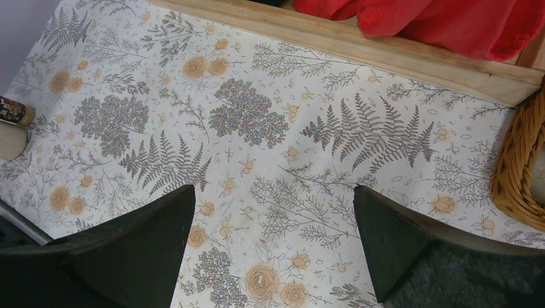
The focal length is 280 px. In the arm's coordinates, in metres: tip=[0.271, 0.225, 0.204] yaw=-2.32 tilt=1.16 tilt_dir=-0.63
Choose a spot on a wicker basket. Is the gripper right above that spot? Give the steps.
Wicker basket: at (513, 200)
Where the gripper would land: (318, 212)
Offset right in the picture ~ 0.175 m
Offset up in the picture ~ 0.004 m
Picture right, in the arm's axes = (cos(yaw), sin(yaw)) = (cos(-2.32), sin(-2.32)) = (-0.681, -0.732)
Picture up, in the arm's axes = (-sin(yaw), cos(yaw)) = (0.732, -0.681)
Move = offset right * picture right + offset up * picture up = 0.175 * (-0.681, -0.732) + 0.004 * (0.732, -0.681) = (-0.116, -0.131) m
Target = tip + move = (0.271, 0.225) + (-0.116, -0.131) = (0.155, 0.094) m
Length of the move = sqrt((-0.116)**2 + (-0.131)**2) = 0.175 m
Lined up (within 0.02 m)? 0.175 >= 0.02, so no
